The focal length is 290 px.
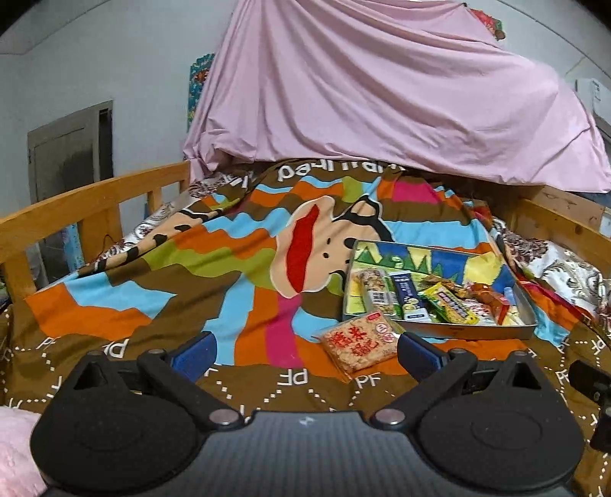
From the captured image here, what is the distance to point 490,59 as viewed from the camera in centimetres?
58.3

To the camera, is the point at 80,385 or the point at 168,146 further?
the point at 168,146

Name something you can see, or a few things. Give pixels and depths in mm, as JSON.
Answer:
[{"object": "pink sheet", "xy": [382, 96], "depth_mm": 762}, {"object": "shallow metal tray", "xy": [451, 331], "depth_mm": 393}]

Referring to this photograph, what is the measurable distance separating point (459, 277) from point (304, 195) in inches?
16.19

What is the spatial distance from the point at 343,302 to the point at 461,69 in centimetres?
82.7

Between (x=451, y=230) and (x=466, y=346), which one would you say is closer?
(x=466, y=346)

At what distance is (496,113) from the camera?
63.3 cm

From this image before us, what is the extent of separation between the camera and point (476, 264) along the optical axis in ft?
1.859

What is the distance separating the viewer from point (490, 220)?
0.733 meters

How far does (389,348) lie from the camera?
1.135 ft

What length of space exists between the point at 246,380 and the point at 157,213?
514mm

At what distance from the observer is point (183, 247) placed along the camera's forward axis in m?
0.461

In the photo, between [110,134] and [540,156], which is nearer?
[540,156]

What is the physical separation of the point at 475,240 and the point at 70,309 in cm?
84.5

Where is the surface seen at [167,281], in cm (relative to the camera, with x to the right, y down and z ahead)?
(-19.3, 2.2, 35.6)

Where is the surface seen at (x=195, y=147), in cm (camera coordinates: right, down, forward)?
(-37.8, -39.6, 83.9)

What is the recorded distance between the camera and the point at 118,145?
1.099m

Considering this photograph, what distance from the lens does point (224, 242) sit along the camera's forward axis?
497mm
